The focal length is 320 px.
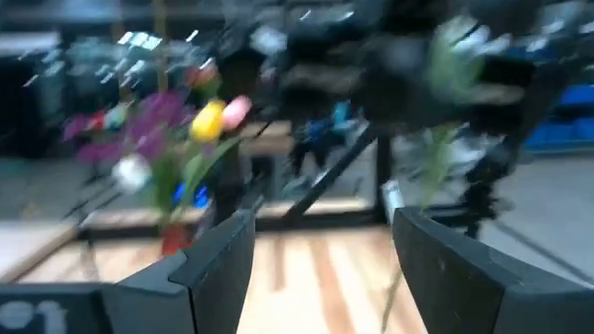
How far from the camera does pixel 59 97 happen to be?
4358 mm

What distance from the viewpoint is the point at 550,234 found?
2.460 metres

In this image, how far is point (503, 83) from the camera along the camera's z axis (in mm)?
237

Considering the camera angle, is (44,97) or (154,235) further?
(44,97)

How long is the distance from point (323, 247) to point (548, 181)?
163.07 inches

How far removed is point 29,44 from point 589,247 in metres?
6.276

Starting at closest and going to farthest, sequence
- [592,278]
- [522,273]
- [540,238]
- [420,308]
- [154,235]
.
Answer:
[522,273]
[420,308]
[154,235]
[592,278]
[540,238]

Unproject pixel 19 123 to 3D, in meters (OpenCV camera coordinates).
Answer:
(-3.810, -0.594, 4.363)

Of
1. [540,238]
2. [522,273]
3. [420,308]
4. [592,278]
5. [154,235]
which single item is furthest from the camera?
[540,238]

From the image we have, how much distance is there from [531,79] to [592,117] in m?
5.571

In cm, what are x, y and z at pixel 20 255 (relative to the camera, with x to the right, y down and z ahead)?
(-31.5, 10.1, 36.2)

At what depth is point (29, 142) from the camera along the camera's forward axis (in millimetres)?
4435

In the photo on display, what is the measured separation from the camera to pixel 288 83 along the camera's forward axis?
0.228 meters

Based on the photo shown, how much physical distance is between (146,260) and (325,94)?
55.9cm

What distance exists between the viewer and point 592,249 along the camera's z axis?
2227 mm

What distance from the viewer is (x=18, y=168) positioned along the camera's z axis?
4.552 m

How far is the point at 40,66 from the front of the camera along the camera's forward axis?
423.0 centimetres

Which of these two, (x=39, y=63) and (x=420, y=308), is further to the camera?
(x=39, y=63)

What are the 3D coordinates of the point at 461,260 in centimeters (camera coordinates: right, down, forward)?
(3.6, 2.0, 6.9)

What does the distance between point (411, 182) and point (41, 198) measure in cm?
409.1

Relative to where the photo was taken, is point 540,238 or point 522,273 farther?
point 540,238

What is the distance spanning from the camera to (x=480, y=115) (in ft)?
0.807

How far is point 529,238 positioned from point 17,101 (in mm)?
6028
